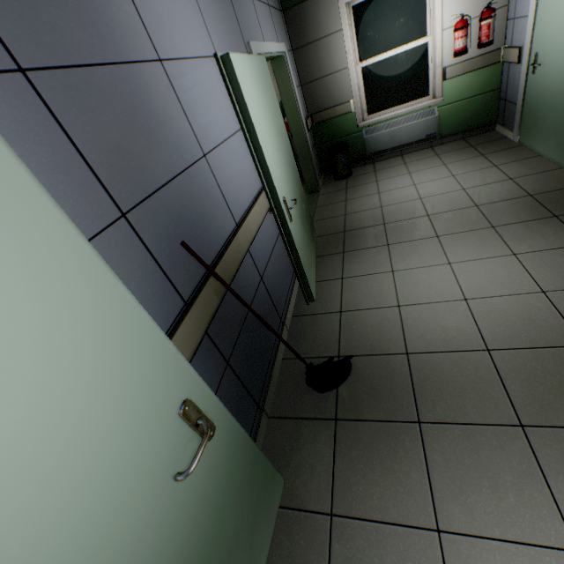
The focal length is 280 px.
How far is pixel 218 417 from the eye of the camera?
1148mm

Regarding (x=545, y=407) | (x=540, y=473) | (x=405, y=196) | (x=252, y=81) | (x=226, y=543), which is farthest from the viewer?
(x=405, y=196)

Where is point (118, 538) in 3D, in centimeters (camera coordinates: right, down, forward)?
(-43, 68, 74)

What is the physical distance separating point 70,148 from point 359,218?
3447mm

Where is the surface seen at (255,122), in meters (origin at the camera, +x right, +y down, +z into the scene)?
(-0.18, -1.09, 1.93)

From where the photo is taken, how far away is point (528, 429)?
4.89 feet

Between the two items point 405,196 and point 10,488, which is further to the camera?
point 405,196

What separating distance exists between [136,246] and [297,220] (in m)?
1.80

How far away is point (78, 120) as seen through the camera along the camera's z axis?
100 centimetres

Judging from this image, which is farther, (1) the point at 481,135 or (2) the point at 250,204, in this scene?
(1) the point at 481,135

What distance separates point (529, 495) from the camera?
51.2 inches

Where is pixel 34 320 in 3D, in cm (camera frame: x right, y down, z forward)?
(-54, 8, 62)

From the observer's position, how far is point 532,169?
3.44 m

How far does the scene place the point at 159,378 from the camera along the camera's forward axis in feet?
2.96

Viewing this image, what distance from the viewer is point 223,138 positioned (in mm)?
1996

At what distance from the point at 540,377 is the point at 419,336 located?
2.29 ft

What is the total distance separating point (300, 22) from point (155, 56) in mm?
4241

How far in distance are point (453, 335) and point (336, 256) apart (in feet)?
5.18

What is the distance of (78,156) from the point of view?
983 millimetres

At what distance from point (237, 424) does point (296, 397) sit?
0.89 metres

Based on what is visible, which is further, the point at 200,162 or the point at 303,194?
the point at 303,194

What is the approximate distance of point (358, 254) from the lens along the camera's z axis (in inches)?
127

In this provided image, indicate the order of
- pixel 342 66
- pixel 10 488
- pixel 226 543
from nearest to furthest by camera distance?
pixel 10 488 → pixel 226 543 → pixel 342 66
